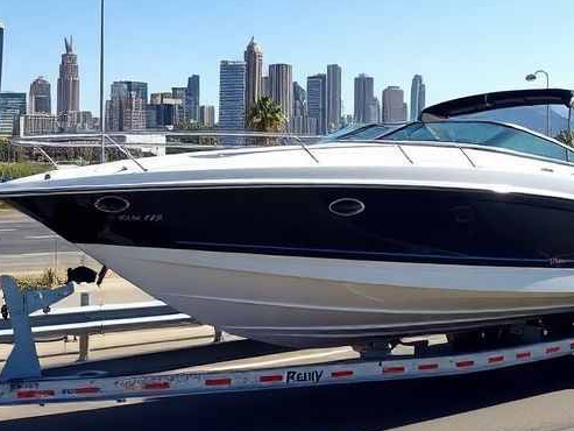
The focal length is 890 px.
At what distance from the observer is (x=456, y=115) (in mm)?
10589

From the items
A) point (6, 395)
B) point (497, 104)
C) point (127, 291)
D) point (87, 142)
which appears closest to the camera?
point (6, 395)

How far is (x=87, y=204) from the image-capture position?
262 inches

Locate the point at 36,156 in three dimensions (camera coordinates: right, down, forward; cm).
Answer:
(-208, -49, 758)

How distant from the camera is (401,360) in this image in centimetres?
763

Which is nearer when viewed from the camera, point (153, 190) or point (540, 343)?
point (153, 190)

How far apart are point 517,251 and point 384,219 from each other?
154cm

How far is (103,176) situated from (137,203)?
1.04 feet

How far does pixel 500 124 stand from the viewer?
8855mm

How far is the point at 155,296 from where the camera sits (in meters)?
7.33

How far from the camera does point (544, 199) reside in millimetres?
8191

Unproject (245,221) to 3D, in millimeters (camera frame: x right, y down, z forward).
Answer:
(-323, 49, 6941)

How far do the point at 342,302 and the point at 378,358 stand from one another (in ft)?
2.28

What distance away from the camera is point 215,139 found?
26.0ft

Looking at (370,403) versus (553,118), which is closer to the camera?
(370,403)

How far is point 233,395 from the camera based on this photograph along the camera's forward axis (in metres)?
8.96

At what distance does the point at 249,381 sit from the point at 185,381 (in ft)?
1.66

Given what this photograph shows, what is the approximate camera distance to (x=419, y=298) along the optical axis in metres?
7.69

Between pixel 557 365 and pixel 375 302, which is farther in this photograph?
pixel 557 365

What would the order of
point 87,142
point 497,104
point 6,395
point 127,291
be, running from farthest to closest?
point 127,291 → point 497,104 → point 87,142 → point 6,395

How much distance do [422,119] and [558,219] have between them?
2.54 meters

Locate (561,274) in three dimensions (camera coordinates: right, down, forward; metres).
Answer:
(2.67, 0.57, 8.50)

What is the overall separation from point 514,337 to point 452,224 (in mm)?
2359
